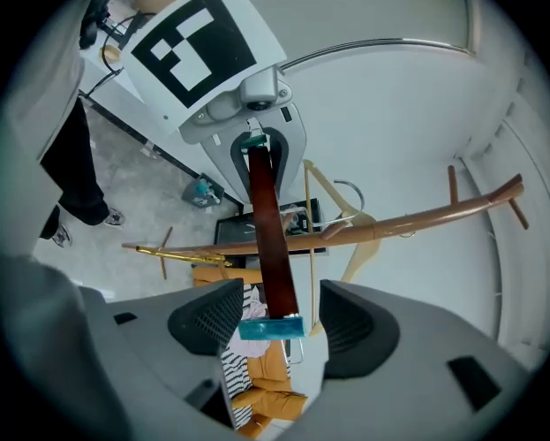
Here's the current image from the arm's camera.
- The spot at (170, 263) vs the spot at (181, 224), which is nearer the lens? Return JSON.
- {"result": "spot at (170, 263)"}
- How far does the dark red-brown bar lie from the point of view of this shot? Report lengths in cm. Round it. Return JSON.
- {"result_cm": 13}
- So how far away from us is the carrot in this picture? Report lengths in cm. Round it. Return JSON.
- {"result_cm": null}
